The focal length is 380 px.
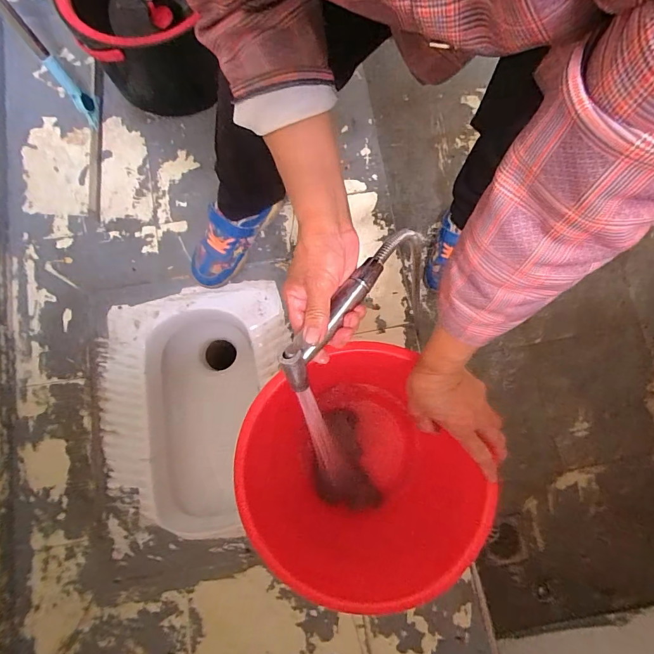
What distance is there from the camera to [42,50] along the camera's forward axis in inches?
27.23

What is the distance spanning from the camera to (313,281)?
327 millimetres

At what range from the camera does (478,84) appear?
3.433 ft

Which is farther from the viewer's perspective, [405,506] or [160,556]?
[160,556]

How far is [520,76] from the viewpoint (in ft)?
1.72

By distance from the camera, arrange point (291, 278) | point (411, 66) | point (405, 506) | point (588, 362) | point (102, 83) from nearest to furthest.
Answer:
point (291, 278), point (411, 66), point (405, 506), point (102, 83), point (588, 362)

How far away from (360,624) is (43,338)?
77.9 centimetres

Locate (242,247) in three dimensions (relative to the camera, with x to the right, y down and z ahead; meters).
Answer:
(-0.166, -0.156, 0.744)

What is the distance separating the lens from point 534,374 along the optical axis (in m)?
0.94

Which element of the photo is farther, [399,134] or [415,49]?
[399,134]

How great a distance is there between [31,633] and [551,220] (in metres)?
0.93

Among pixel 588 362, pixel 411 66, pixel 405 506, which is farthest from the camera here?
pixel 588 362

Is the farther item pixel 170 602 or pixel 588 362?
pixel 588 362

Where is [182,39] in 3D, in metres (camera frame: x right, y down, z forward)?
(-0.303, -0.603, 0.798)

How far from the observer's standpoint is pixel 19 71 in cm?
83.5

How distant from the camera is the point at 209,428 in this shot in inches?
32.77

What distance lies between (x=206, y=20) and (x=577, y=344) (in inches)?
40.20

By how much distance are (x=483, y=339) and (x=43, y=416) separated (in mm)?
779

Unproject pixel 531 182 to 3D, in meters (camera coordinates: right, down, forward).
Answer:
(0.122, -0.086, 0.227)

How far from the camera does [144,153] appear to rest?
81.1cm

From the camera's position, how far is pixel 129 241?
0.78 meters

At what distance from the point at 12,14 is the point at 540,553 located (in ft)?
4.70

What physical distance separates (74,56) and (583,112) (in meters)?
1.09
